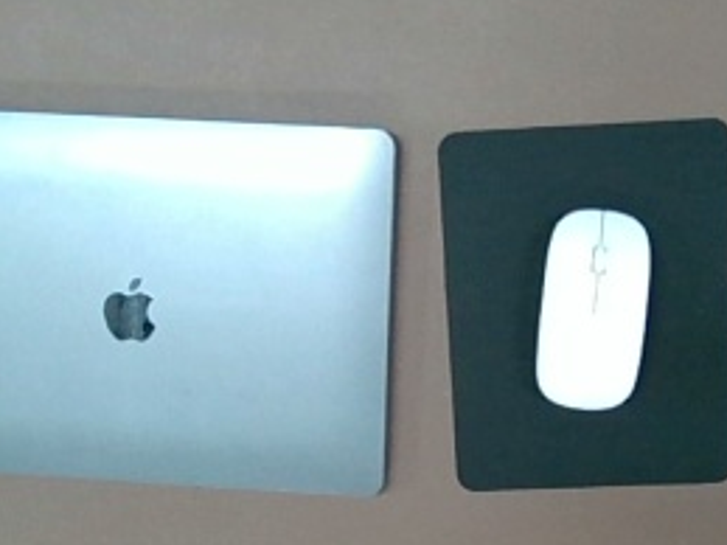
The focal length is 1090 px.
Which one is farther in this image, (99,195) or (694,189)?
(99,195)

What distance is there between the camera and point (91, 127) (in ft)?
2.129

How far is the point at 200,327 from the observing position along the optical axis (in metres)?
0.646

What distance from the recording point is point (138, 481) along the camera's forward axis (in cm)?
66.4

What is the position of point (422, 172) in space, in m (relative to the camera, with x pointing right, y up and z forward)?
(0.035, 0.055, 0.627)

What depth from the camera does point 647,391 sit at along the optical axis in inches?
24.26

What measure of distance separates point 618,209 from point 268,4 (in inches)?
8.91

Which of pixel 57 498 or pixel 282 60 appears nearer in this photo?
pixel 282 60

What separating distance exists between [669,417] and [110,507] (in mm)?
342

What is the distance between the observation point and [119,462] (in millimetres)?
665

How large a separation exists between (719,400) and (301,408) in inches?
9.60

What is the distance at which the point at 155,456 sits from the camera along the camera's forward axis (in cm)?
66.0

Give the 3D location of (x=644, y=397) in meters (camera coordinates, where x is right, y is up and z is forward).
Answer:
(0.163, -0.072, 0.616)

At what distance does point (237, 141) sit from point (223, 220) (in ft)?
0.147

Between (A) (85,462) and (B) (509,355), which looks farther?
(A) (85,462)

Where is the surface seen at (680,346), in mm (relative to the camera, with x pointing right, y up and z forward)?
(183, -43, 611)

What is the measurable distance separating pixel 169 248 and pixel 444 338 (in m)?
0.165

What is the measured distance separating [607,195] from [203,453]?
0.921ft

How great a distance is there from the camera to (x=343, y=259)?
62.8 cm

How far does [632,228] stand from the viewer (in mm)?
597

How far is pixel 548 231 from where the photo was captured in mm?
618
